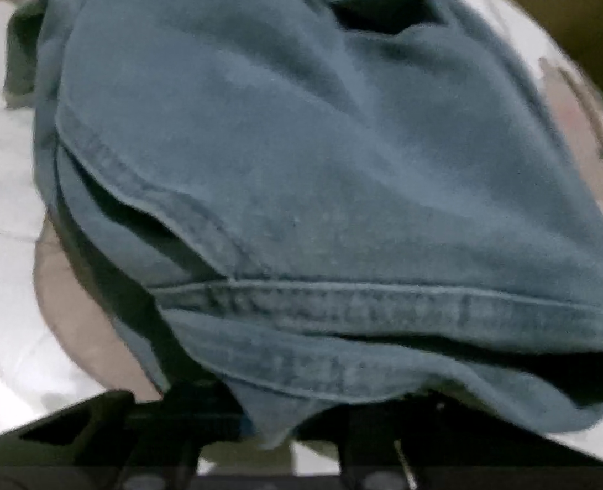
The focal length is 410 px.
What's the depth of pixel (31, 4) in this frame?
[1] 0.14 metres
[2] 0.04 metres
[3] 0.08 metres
1
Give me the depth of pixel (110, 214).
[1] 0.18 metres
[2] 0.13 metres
2
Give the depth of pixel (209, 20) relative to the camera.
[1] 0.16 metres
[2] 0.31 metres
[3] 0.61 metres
1
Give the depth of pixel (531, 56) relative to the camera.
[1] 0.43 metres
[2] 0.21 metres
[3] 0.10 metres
1
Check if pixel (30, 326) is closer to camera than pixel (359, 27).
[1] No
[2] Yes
2
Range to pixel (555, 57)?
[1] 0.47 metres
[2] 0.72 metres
1
